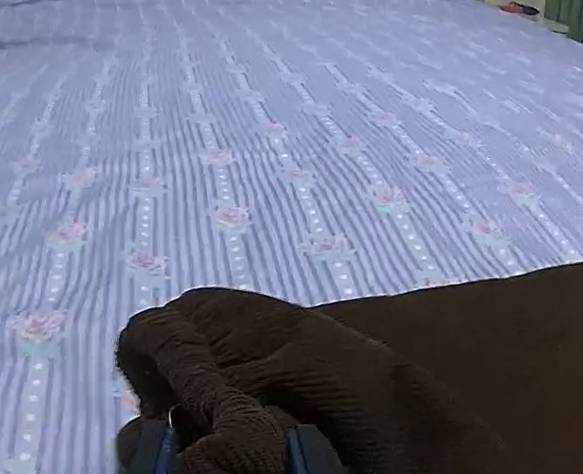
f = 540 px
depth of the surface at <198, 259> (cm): 28.1
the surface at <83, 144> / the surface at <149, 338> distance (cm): 32.0
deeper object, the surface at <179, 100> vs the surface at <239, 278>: surface at <179, 100>
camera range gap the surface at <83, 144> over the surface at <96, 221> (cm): 10.5
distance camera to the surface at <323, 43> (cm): 70.1
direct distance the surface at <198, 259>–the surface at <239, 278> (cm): 2.9
